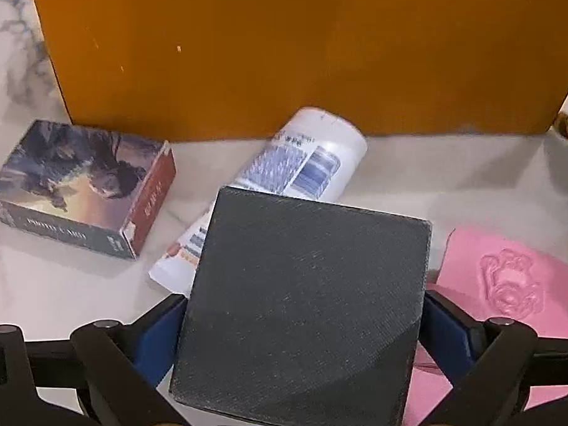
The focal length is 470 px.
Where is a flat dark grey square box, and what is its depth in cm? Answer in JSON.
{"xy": [307, 315], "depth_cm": 12.4}
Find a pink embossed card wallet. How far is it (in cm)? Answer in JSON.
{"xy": [512, 280], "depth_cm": 18.1}
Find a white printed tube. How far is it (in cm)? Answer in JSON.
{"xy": [300, 162], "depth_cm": 21.1}
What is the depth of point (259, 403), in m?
0.12
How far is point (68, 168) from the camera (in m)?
0.20
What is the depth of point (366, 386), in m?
0.12
